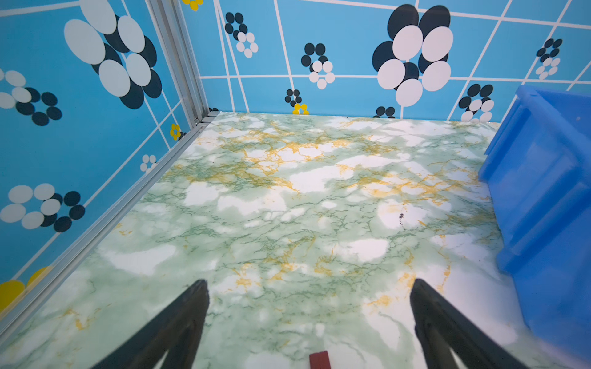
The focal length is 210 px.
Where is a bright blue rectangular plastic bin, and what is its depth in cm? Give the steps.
Pixel: (536, 169)
Edge pixels: (535, 89), (535, 334)
Apparent size = 334 - 89 = 245 px
Real size ≈ 23.0 cm
Distance from the camera = focal length * real size / apparent size = 210 * 23.0 / 245 = 19.7 cm
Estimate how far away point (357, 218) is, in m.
0.241
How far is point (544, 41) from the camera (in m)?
0.380
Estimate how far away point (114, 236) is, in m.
0.224
